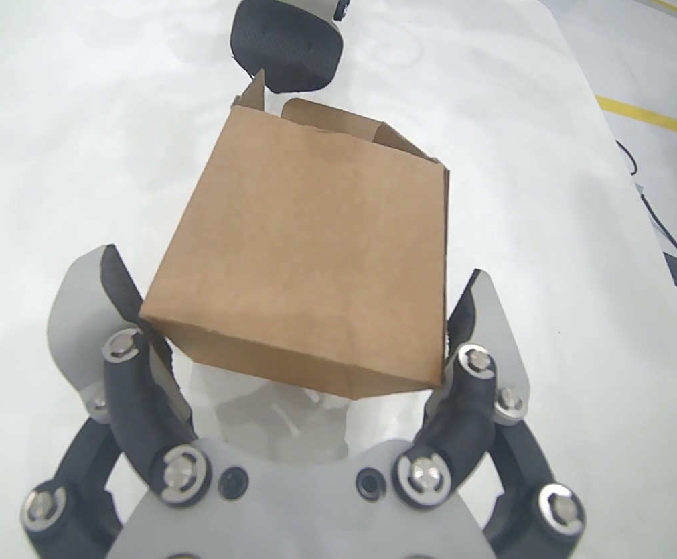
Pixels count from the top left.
Straight-line distance, the surface at (540, 114) to the carton near (305, 261): 321 millimetres.
A string stretched from the surface at (409, 203) to the surface at (639, 88) would measure 2216 millimetres.
Going straight from the surface at (566, 451) to the surface at (635, 102) covers 2014 millimetres.
The picture puts the carton near (305, 261) at a depth of 91 millimetres.
Looking at the surface at (566, 451) and the surface at (540, 114), the one further back is the surface at (540, 114).
The depth of the surface at (635, 102) is 1457 millimetres.
The estimated distance from the surface at (481, 325) to the surface at (165, 421) is 88 millimetres.
